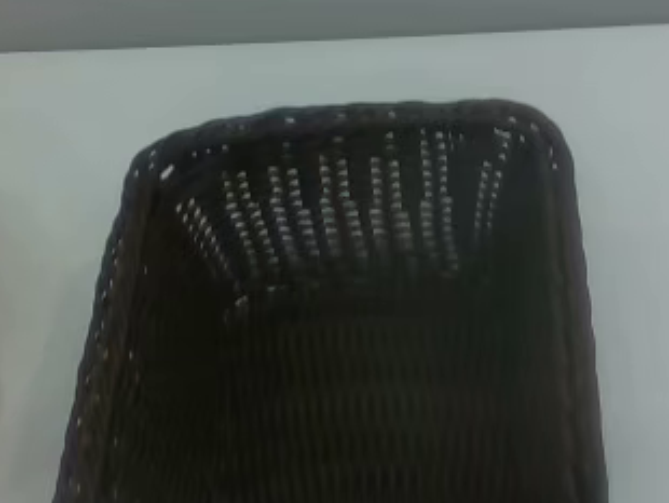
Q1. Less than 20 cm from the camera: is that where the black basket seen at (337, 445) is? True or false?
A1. false

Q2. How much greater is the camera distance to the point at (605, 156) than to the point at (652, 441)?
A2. The point at (605, 156) is farther by 11 cm.

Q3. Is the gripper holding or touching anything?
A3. nothing that can be seen; no gripper in view

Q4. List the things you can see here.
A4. a dark woven basket, a white surface

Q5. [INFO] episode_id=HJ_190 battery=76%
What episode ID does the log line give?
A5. The episode ID is HJ_190.

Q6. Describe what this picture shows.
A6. An empty-looking dark woven basket with rounded corners sits on a plain white surface, seen from above in dim light.

